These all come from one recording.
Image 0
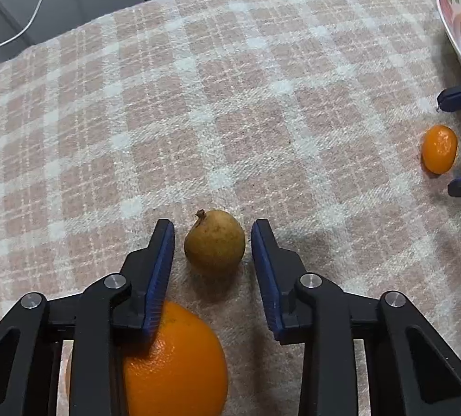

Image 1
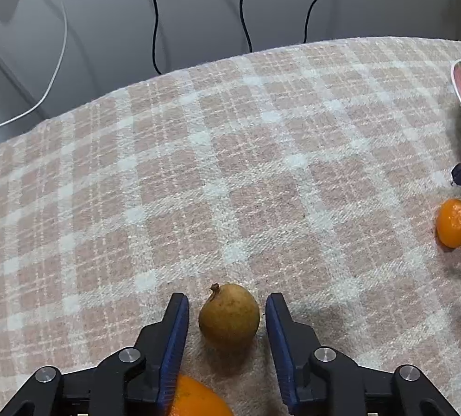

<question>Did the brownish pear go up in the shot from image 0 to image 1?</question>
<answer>no</answer>
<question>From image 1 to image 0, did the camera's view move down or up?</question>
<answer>down</answer>
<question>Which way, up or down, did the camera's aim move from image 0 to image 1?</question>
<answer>up</answer>
